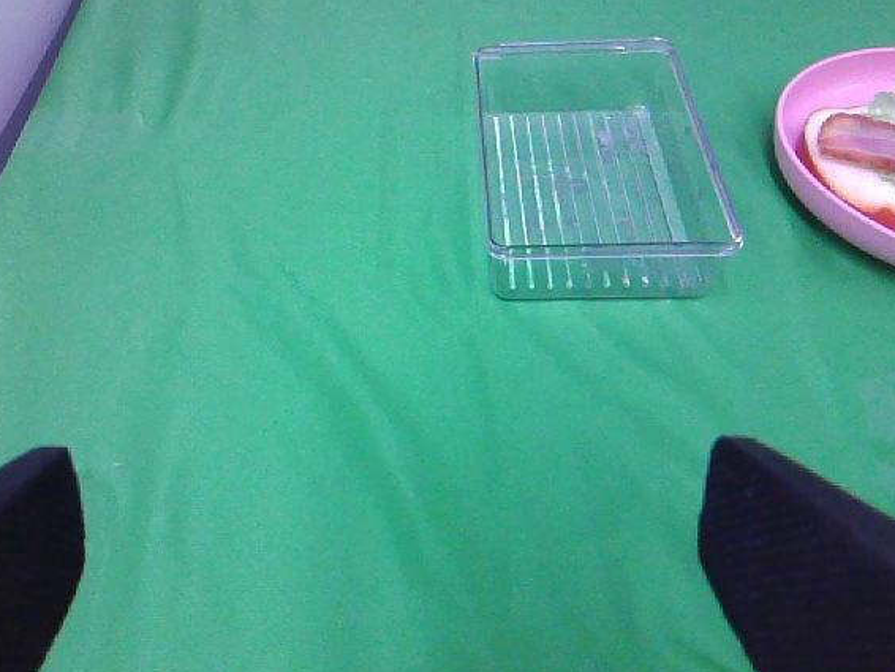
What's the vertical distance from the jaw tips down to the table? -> 243 millimetres
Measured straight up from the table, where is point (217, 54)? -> 0 millimetres
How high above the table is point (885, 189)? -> 27 millimetres
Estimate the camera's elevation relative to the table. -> 356 millimetres
